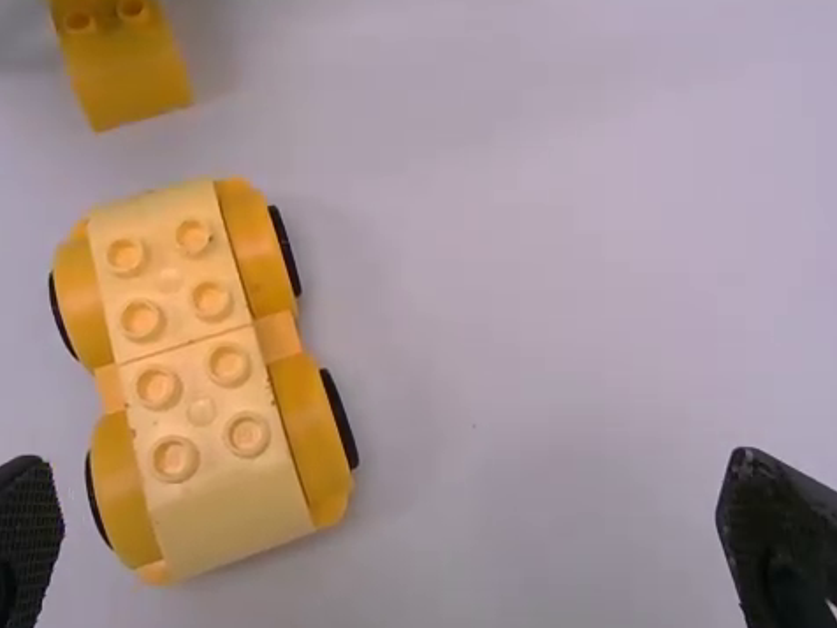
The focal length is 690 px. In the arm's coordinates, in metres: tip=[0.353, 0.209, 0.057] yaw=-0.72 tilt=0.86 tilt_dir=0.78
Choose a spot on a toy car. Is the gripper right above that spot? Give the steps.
Toy car: at (232, 474)
Spot straight below the gripper: (358, 511)
Error right in the image ≈ -0.029 m
Error up in the image ≈ 0.007 m
Image right, in the arm's axes = (cos(yaw), sin(yaw)) = (cos(-0.72), sin(-0.72)) = (0.752, -0.659)
Image up, in the arm's axes = (-sin(yaw), cos(yaw)) = (0.659, 0.752)
Move = error right × image right + error up × image up = -0.029 × (0.752, -0.659) + 0.007 × (0.659, 0.752) = (-0.017, 0.024) m
Target = tip + move = (0.353, 0.209) + (-0.017, 0.024) = (0.336, 0.233) m
Distance to move = √((-0.017)² + 0.024²) = 0.029 m
Lined up (within 0.02 m)? 0.029 ≥ 0.02, so no
